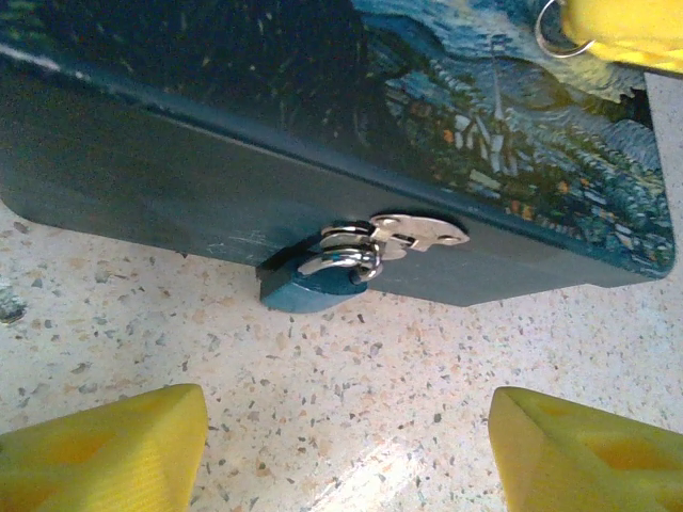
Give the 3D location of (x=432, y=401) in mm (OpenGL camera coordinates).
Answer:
(34, -55, -155)

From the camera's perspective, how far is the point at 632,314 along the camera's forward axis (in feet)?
0.785

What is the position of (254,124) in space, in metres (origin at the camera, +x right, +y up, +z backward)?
(-0.013, 0.019, -0.060)

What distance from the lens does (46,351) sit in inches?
3.99

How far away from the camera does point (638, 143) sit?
122 mm

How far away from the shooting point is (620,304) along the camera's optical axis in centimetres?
23.5

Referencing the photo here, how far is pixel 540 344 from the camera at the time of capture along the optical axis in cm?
19.3

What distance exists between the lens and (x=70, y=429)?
0.070m

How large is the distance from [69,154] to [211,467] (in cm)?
8.8

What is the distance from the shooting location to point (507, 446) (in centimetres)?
8.5

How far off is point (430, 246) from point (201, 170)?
5.5cm

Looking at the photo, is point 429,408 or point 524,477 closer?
point 524,477

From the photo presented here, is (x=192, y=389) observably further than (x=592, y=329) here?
No

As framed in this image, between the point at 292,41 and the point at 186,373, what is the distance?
0.091m

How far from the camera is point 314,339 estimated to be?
0.137m

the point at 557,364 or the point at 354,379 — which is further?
the point at 557,364

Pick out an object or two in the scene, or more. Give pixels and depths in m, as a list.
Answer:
- painted tin (160, 170): 0.072 m
- side hasp (421, 229): 0.085 m

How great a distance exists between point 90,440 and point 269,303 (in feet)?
0.208
